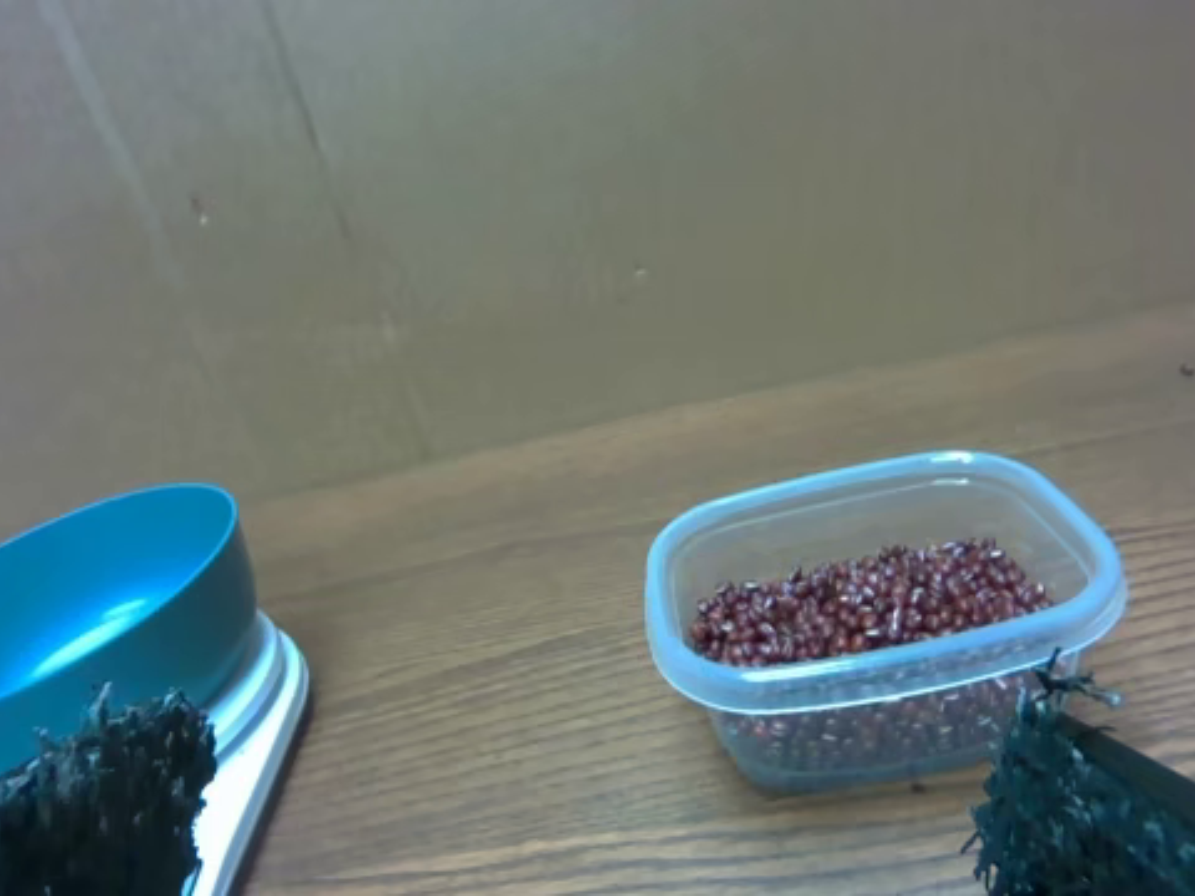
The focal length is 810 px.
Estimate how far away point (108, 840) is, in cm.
7.8
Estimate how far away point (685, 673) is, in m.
0.265
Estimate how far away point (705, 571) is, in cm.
34.5
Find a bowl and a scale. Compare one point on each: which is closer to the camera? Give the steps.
Bowl: pixel (885, 713), depth ~ 26.1 cm
Scale: pixel (255, 710), depth ~ 36.3 cm
Comparison: 26.1 < 36.3
Closer to the camera: bowl
